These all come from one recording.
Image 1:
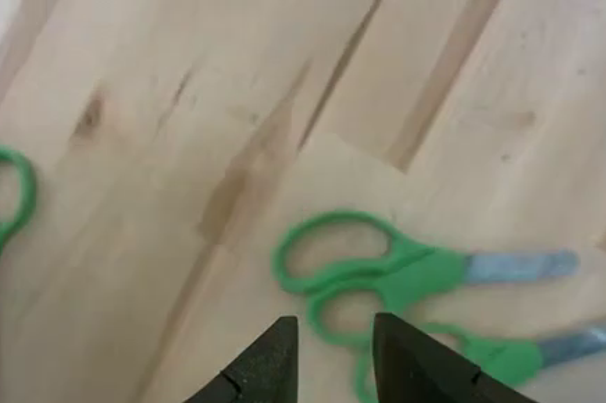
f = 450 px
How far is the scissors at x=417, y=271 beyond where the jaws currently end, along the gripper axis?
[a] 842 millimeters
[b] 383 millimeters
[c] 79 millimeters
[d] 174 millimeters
[c] 79 millimeters
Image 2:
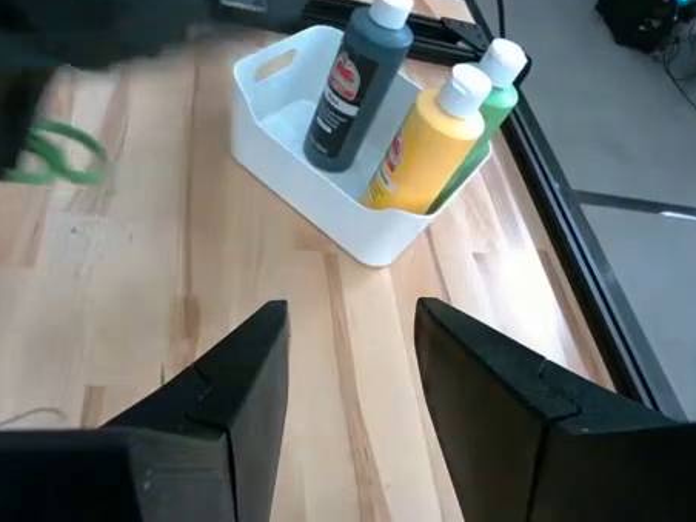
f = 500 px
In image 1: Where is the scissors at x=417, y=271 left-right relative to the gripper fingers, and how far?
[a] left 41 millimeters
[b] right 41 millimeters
[b] right 41 millimeters
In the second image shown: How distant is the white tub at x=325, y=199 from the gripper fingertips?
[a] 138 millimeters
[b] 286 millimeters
[b] 286 millimeters
